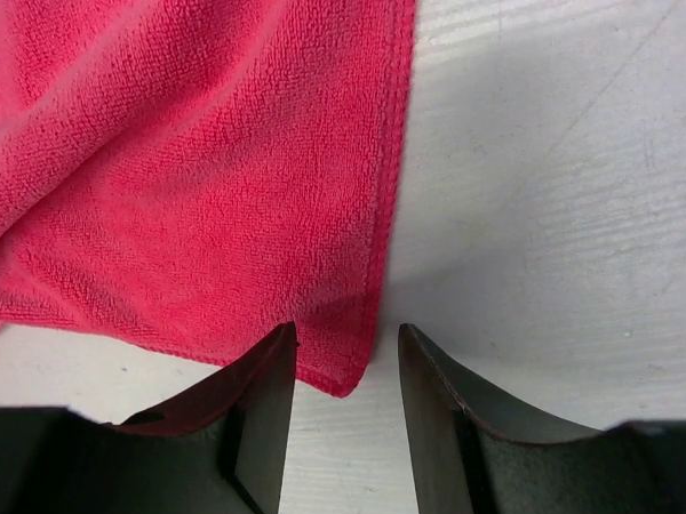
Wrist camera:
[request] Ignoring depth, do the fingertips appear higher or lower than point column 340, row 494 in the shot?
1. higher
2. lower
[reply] 1. higher
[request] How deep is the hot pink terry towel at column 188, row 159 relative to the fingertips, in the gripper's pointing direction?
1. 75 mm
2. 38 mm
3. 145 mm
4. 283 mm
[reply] 2. 38 mm
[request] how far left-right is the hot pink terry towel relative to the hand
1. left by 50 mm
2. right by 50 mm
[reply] 1. left by 50 mm
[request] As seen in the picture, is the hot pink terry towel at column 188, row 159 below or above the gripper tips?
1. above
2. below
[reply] 1. above
